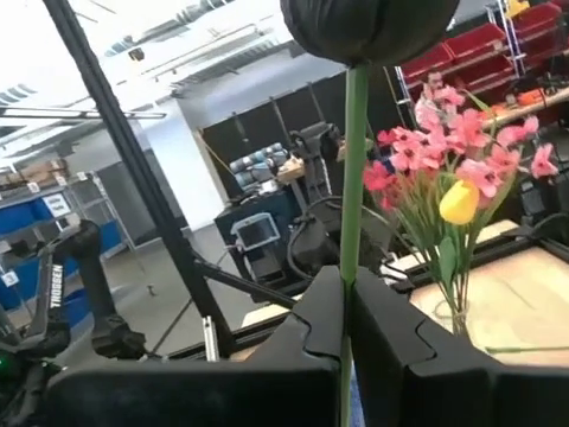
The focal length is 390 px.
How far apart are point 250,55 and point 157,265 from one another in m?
3.125

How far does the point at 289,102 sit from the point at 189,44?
4.664 ft

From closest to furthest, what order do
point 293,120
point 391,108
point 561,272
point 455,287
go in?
point 455,287 < point 561,272 < point 391,108 < point 293,120

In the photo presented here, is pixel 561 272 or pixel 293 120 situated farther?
pixel 293 120

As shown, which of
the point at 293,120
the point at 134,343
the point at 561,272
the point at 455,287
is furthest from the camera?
the point at 293,120

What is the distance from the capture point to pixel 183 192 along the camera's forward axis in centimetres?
521.2

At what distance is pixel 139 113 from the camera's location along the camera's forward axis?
16.751 ft

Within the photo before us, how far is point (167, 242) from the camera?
83.6 cm

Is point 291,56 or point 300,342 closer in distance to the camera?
point 300,342

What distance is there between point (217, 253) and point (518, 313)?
170.51 inches

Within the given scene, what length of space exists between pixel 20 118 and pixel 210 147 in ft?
6.607

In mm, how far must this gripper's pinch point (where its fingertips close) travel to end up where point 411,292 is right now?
772

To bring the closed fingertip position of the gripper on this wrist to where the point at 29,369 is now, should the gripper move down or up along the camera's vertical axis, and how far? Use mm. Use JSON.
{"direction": "down", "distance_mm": 266}

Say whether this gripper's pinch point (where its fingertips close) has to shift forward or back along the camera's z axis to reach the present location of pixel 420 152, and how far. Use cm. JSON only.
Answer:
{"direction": "forward", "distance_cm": 27.8}

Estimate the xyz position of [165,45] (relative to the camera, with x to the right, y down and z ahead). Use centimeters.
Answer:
(-141.7, -201.4, 467.2)

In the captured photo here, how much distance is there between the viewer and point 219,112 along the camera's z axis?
5004 mm

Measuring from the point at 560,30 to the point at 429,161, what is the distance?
4.684 metres

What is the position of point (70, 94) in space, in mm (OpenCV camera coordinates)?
(-2392, -1340, 4447)

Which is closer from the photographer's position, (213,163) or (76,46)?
(76,46)

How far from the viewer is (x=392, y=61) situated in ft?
0.278

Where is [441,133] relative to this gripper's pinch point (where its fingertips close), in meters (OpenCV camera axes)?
(0.146, -0.103, 0.279)

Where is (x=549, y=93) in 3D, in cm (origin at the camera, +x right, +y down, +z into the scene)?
(218.2, -99.2, 294.8)

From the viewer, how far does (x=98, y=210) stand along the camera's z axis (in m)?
4.491

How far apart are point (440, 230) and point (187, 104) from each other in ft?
16.553

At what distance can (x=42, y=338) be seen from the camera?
75.3cm

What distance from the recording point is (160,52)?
15.538 ft

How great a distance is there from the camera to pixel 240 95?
4.947m
